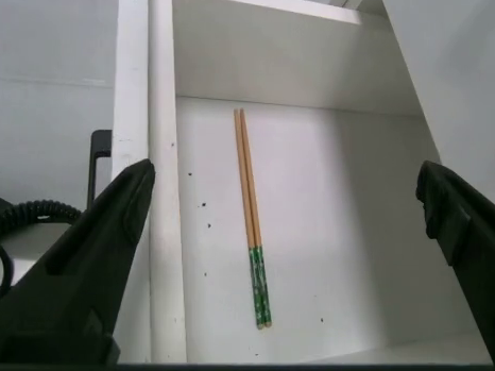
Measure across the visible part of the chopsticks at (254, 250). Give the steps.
True size ≈ 23.2 cm
Opposite edges: (237, 110), (264, 327)
Apparent size = √((264 - 237)² + (327 - 110)²) = 219 px
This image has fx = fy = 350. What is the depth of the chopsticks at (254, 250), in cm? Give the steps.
Distance = focal length × true size / apparent size = 350 × 23.2 / 219 = 37.1 cm
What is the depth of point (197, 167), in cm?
36.1
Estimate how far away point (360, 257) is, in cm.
37.0
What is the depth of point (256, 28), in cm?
31.7
